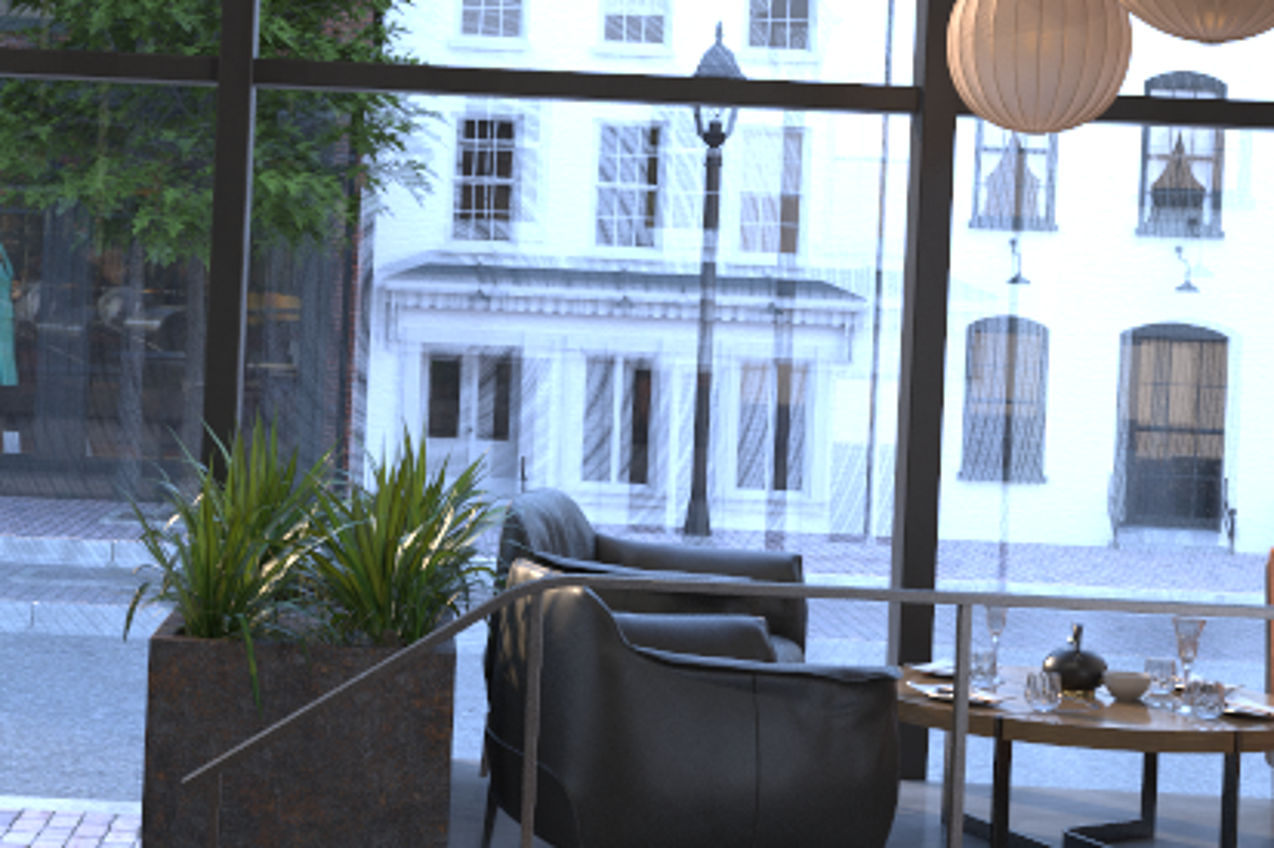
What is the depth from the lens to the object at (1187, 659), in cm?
658.6
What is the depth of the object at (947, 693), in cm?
661.0
